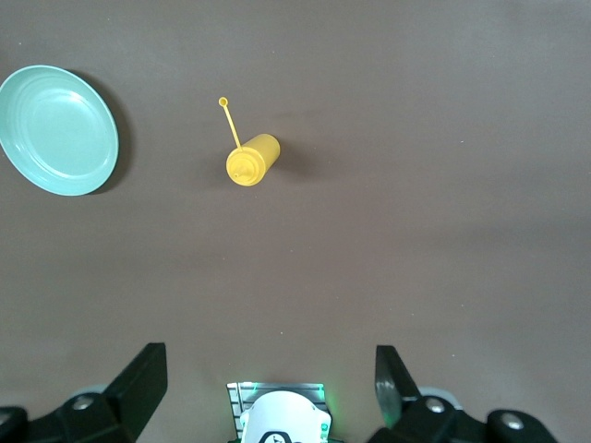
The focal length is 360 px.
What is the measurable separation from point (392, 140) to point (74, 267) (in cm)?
61.3

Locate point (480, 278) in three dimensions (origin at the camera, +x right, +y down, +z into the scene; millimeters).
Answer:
(308, 93, 598)

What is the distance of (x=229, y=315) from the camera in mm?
671

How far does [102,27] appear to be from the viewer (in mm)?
519

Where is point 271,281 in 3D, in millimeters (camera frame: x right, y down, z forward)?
(-46, 103, 637)

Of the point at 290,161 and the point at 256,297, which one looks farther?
the point at 256,297

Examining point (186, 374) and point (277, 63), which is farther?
point (186, 374)

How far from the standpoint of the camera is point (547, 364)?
64.3 cm

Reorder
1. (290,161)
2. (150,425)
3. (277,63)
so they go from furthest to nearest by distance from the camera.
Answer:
1. (150,425)
2. (290,161)
3. (277,63)

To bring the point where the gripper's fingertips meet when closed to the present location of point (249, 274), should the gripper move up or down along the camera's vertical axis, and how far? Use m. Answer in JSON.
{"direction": "down", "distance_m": 0.032}

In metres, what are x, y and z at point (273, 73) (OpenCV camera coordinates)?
(-0.035, -0.218, 0.519)

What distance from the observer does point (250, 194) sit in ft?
1.92

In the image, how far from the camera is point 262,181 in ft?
1.89

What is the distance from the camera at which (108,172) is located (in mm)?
572

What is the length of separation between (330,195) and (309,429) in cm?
44.4

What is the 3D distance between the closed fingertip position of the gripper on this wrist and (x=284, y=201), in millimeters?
430

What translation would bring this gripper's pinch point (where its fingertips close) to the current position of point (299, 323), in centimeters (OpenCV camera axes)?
(1.4, 12.7, 49.9)

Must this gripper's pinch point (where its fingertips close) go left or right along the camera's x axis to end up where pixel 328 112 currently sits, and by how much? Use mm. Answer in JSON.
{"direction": "right", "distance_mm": 56}

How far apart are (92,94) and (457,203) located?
23.08 inches

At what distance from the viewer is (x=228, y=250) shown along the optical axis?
624 millimetres

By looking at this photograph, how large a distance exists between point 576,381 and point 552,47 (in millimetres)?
580

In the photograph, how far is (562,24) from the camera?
0.47 meters

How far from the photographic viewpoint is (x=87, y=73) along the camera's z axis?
543 millimetres

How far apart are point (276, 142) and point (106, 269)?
0.41 m

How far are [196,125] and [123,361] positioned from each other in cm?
51.3

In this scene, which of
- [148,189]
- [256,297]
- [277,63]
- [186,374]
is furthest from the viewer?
[186,374]

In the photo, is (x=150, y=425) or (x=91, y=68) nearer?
(x=91, y=68)
